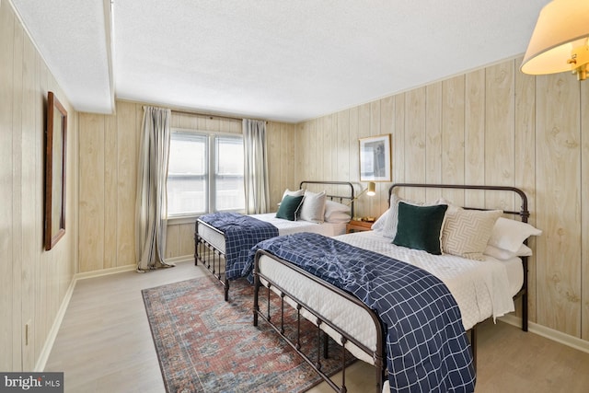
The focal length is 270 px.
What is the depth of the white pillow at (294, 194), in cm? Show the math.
Opposite edges: (281, 196), (304, 191)
Actual span ~ 37.8 cm
Apparent span = sqrt((304 - 281)**2 + (196 - 191)**2) = 24 px
Distance from the camera = focal length * actual span / apparent span = 270 * 37.8 / 24 = 425.2 cm
